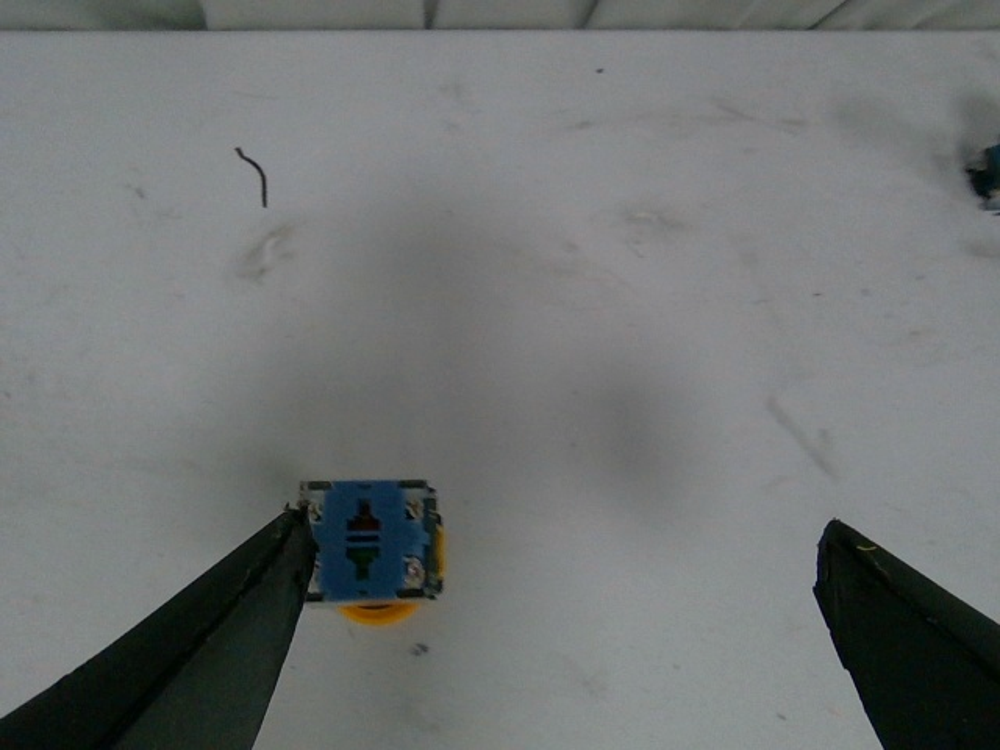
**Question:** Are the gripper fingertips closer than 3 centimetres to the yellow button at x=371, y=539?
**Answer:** no

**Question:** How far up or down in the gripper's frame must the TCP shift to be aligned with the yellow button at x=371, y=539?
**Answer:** 4.0 centimetres down

